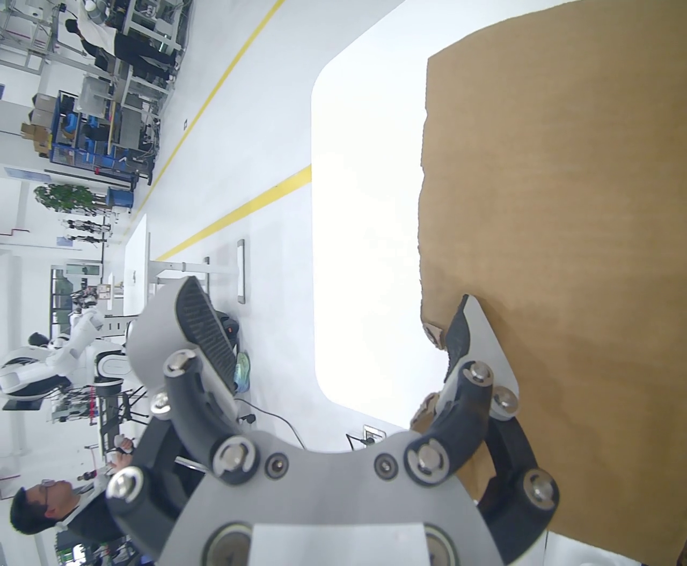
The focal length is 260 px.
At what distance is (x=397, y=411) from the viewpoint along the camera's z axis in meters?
0.334

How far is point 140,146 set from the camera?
4.136 meters

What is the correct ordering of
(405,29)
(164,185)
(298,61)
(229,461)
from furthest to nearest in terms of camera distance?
(164,185), (298,61), (405,29), (229,461)

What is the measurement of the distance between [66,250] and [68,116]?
2.767 m

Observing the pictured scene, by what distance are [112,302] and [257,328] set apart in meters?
3.431

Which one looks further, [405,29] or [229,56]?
[229,56]

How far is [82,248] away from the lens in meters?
5.249

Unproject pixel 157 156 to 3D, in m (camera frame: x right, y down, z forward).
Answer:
(-2.870, -2.106, 4.001)

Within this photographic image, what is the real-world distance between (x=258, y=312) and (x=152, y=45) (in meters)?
4.341

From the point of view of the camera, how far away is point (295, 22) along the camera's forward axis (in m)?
1.538

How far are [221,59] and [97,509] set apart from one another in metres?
3.455

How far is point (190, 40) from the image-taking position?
10.211 feet

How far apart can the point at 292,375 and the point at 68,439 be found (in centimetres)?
614.8

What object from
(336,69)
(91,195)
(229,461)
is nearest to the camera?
(229,461)

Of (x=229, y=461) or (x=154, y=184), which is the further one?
(x=154, y=184)

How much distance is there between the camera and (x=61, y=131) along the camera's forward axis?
12.214 feet

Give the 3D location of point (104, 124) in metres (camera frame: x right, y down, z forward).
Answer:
(-3.775, -2.649, 3.884)

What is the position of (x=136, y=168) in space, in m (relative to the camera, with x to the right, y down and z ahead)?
(-3.395, -2.020, 4.196)

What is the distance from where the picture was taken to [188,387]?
0.073 meters

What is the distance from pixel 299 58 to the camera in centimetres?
149.3

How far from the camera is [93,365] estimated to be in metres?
1.395

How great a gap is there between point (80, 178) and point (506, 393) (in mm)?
6670

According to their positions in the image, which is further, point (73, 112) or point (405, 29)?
point (73, 112)
